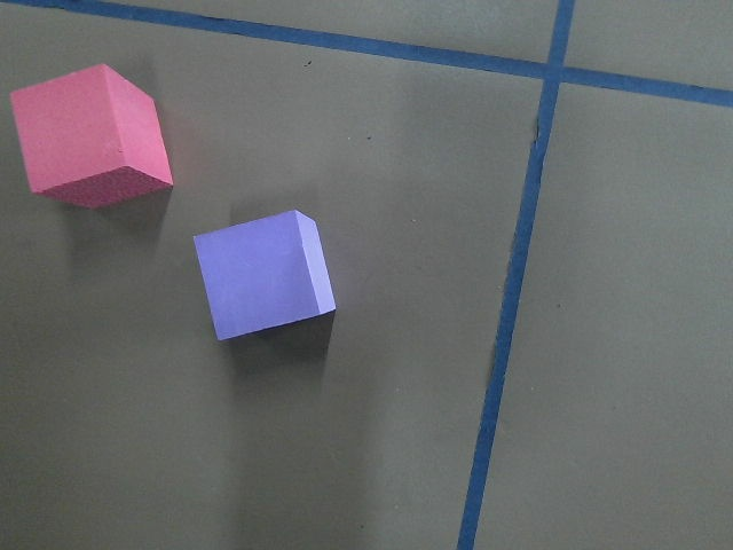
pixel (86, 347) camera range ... 36.1 cm
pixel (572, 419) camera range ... 33.6 cm
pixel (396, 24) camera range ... 34.8 cm
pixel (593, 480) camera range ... 33.4 cm
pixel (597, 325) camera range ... 33.5 cm
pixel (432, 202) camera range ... 34.5 cm
